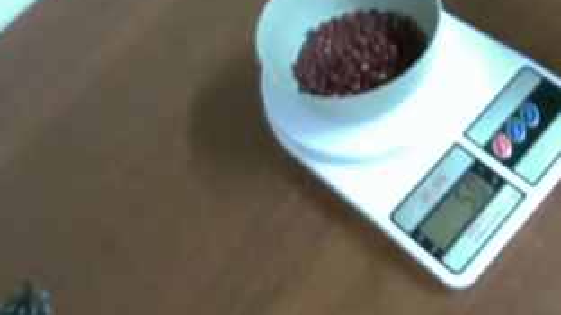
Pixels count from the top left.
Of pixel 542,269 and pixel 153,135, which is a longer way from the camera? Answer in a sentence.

Pixel 153,135 lies farther out.

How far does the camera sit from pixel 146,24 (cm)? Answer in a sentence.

Pixel 146,24 sits about 55.3 cm away.

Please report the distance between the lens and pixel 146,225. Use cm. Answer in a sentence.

It's about 44.6 cm away.

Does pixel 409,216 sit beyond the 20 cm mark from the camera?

Yes

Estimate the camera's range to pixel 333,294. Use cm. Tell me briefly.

Approximately 37.7 cm.

